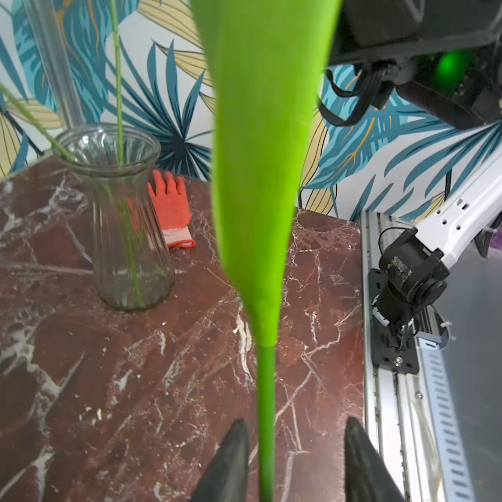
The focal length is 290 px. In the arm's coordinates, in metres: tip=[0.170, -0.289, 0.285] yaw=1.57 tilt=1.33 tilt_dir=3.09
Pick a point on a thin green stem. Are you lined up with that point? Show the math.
Thin green stem: pixel (118, 84)
Going straight down, the gripper lands: below the image
Gap right in the image ≈ -0.200 m
Gap up in the image ≈ 0.335 m
Image right, in the arm's axes = (cos(yaw), sin(yaw)) = (cos(1.57), sin(1.57)) = (0.001, 1.000)
Image up, in the arm's axes = (-sin(yaw), cos(yaw)) = (-1.000, 0.001)
Move = gap right × image right + gap up × image up = -0.200 × (0.001, 1.000) + 0.335 × (-1.000, 0.001) = (-0.335, -0.200) m
New position = tip + move = (0.170, -0.289) + (-0.335, -0.200) = (-0.165, -0.489) m
Length of the move = √((-0.335)² + (-0.200)²) = 0.390 m
Lined up (within 0.02 m)? 0.390 ≥ 0.02, so no
